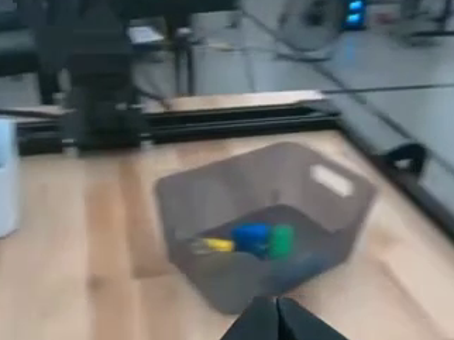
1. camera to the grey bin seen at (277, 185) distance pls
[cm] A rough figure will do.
56
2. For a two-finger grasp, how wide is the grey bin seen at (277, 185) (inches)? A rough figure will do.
9
